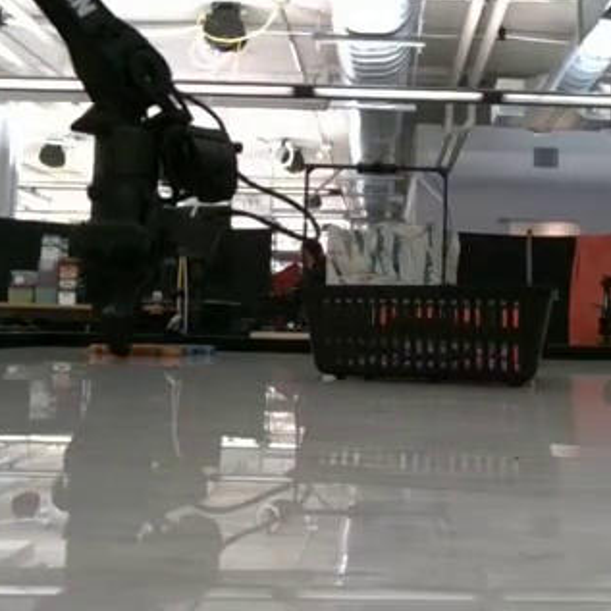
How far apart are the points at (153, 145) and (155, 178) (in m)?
0.031
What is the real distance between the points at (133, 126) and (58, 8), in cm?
11.2
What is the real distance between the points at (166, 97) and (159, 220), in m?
0.116
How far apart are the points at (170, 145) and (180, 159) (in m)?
0.018
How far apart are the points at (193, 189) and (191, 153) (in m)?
0.036
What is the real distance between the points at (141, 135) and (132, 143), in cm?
1.2
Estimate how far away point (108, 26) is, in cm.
56.2
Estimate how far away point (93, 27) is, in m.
0.554
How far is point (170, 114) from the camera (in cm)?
58.0
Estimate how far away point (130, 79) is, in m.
0.561
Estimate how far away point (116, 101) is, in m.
0.571
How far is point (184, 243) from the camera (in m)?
0.562
